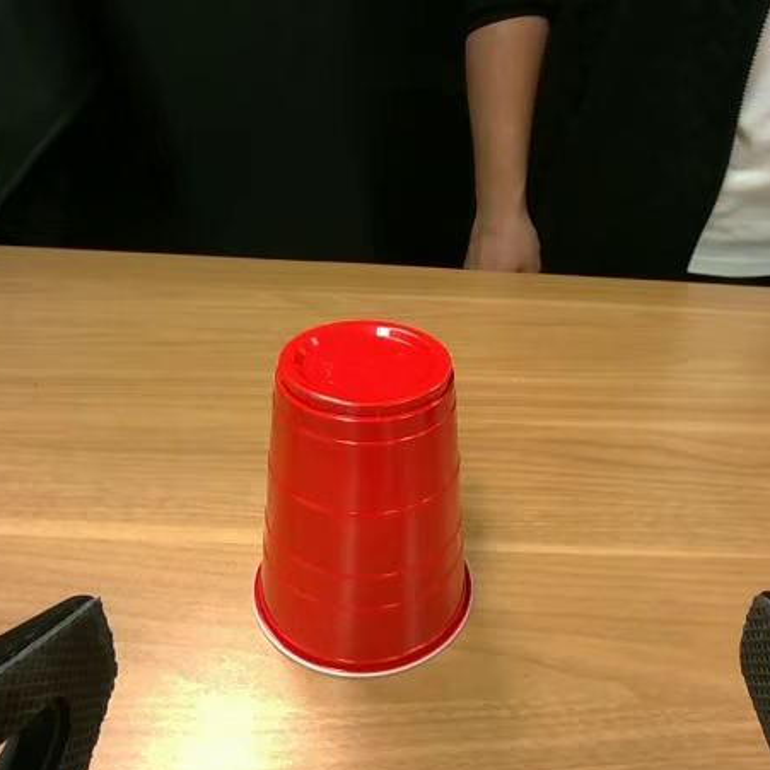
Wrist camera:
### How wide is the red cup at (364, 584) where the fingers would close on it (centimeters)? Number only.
7.0

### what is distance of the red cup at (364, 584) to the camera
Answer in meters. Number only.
0.242

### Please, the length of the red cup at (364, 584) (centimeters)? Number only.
13.6

